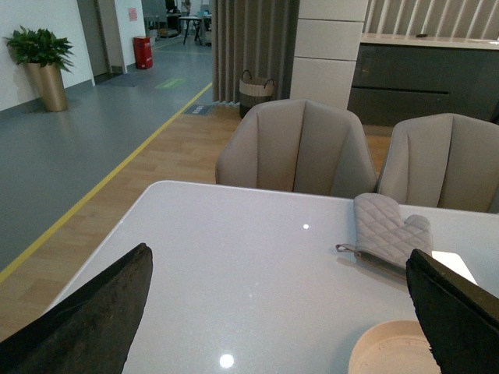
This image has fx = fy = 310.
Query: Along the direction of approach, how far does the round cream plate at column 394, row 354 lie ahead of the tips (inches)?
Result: 6.8
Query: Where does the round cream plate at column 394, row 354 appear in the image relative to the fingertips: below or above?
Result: below
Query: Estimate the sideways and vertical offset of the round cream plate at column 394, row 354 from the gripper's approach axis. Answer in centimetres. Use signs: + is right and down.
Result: 18.8, 33.0
